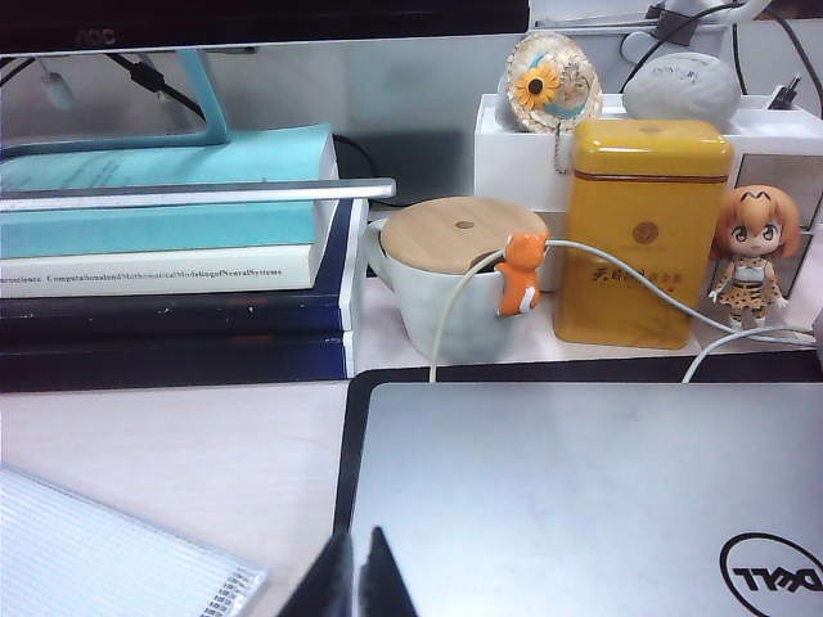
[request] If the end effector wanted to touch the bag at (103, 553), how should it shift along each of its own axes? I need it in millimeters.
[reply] The fingertips will meet the bag at (103, 553) after a gripper-frame move of 133 millimeters left, 148 millimeters down and 100 millimeters forward.
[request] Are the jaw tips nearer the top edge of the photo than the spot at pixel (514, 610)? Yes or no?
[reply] Yes.
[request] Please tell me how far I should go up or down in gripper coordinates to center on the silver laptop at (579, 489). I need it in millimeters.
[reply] You'd move 117 millimeters down.
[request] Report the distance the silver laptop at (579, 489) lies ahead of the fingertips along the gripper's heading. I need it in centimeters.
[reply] Approx. 11.3 centimeters.
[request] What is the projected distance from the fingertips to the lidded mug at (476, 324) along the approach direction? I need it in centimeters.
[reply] Roughly 22.8 centimeters ahead of the tips.
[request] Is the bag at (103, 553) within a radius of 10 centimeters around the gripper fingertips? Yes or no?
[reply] No.
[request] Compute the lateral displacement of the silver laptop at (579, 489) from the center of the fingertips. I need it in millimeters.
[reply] 75 millimeters right, more or less.
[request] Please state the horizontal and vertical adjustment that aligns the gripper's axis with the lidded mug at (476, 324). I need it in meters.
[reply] The gripper should go 0.038 meters right and 0.108 meters down.
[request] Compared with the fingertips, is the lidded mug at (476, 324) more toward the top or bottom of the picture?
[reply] The lidded mug at (476, 324) is closer to the top edge than the fingertips.
